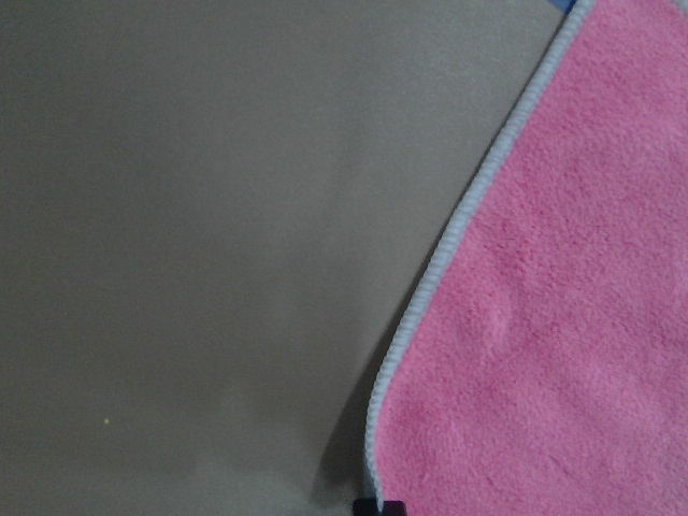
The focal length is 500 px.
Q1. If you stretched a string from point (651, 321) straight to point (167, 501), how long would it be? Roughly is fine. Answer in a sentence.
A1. A string stretched from point (651, 321) to point (167, 501) would measure 19cm.

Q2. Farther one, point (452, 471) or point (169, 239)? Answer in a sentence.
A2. From the camera's viewpoint, the farther of point (452, 471) and point (169, 239) is point (452, 471).

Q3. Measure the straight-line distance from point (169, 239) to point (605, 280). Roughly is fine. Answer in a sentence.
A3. distance from point (169, 239) to point (605, 280) is roughly 16cm

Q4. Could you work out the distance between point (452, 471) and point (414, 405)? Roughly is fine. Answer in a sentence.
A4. Measured point to point, point (452, 471) and point (414, 405) are 3cm apart.

